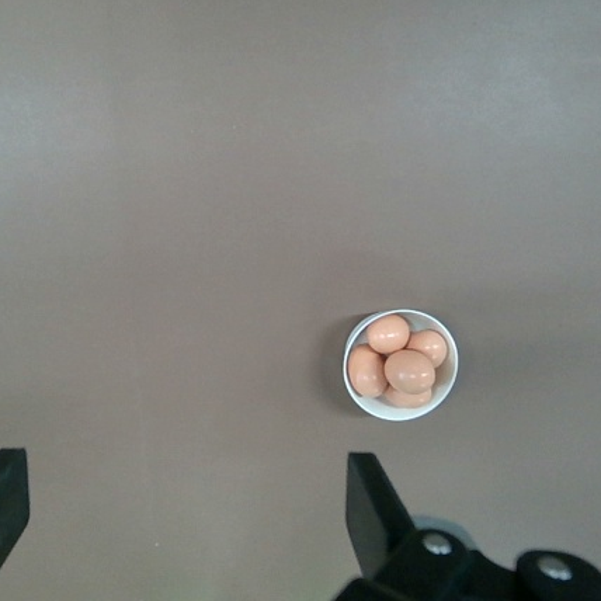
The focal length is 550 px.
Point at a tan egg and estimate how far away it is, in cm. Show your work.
Position in the image: (362, 362)
Edge pixels: (361, 344), (371, 396)
Apparent span = √((371 - 361)² + (396 - 344)²) = 53 px
Actual span ≈ 5.4 cm
Depth = focal length · actual span / apparent span = 550 · 5.4 / 53 = 56.0 cm
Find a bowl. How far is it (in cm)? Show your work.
Position in the image: (419, 320)
Edge pixels: (400, 309), (400, 420)
Apparent span = 420 - 309 = 111 px
Actual span ≈ 11.6 cm
Depth = focal length · actual span / apparent span = 550 · 11.6 / 111 = 57.5 cm
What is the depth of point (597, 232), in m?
0.585
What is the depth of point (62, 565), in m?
0.636
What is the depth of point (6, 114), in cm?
56.2
